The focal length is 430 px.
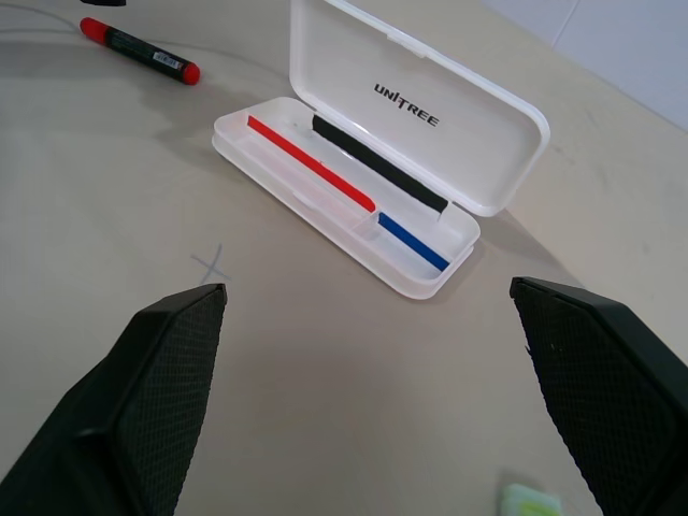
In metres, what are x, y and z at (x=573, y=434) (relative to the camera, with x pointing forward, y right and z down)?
(0.076, 0.043, 0.032)

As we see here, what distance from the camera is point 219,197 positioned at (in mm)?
288

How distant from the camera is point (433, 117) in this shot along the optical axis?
264mm

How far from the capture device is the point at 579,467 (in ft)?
0.25

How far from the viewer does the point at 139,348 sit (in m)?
0.07

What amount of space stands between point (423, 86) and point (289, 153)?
0.361 feet

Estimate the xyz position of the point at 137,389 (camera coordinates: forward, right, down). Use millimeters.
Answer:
(60, -29, 19)

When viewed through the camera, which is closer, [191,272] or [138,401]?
[138,401]

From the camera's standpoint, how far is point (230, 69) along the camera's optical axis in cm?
39.7

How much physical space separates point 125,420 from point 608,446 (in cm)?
7.4

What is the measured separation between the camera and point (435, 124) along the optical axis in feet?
0.87

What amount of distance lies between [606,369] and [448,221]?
0.764ft

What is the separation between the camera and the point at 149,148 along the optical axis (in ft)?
1.02

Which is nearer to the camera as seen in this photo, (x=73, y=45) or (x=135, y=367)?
(x=135, y=367)

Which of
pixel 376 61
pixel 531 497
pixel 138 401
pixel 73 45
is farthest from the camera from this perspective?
pixel 73 45

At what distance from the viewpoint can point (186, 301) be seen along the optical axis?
83 millimetres

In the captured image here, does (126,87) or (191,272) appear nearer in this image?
(191,272)

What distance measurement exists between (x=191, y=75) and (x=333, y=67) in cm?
13.7

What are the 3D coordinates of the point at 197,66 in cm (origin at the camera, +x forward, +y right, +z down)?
(39.1, -13.1, -17.8)

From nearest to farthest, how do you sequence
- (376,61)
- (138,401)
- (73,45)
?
(138,401), (376,61), (73,45)

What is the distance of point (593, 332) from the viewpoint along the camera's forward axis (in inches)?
2.79

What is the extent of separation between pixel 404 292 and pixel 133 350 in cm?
20.2

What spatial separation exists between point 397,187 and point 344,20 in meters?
0.12
